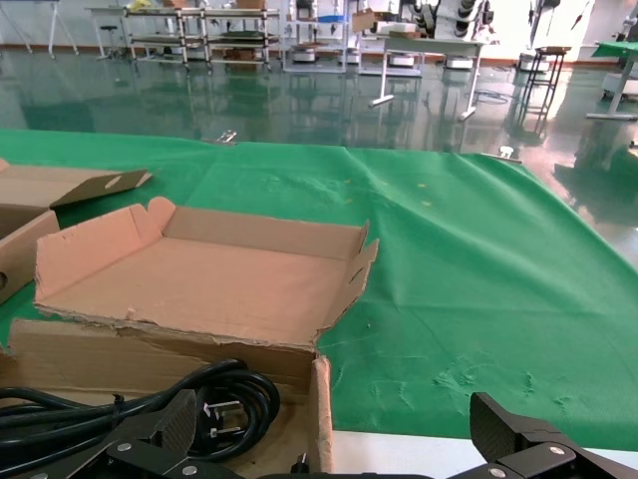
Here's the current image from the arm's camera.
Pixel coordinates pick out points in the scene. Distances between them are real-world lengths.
(1) Estimate the distance that separates pixel <368, 24> and pixel <605, 197>.
Solution: 217.3 cm
(2) Estimate the distance that separates pixel <619, 456> and pixel <334, 353>.
Solution: 19.0 cm
(3) Estimate the distance that separates pixel <571, 179> and pixel <96, 174>.
Solution: 245.2 cm
(4) i need the depth for pixel <368, 24>
Solution: 312.2 cm
(5) Does pixel <619, 456> fall at a range of less than 41 cm from the camera? (Y/N)
Solution: Y
(6) what is distance of pixel <605, 245> to the camera
Solution: 43.5 cm
(7) Guess how far pixel <571, 179> is from the lens.
Solution: 224.1 cm
